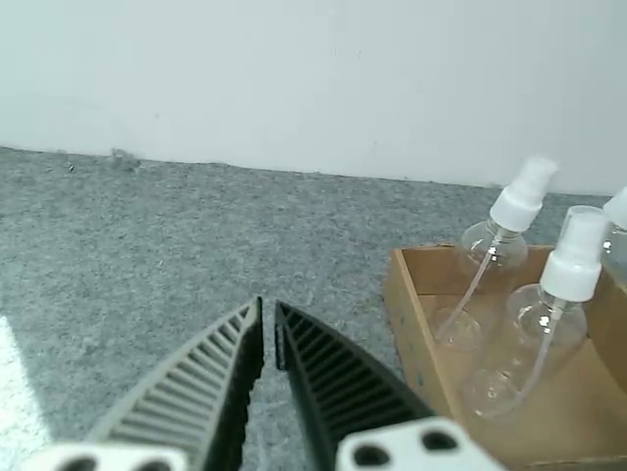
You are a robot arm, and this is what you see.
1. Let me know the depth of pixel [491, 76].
407 millimetres.
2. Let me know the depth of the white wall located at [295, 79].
410 millimetres.
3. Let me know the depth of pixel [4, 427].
241 millimetres.
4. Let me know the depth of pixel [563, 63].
400 millimetres.
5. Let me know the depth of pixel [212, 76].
408 millimetres.
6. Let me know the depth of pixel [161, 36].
386 millimetres.
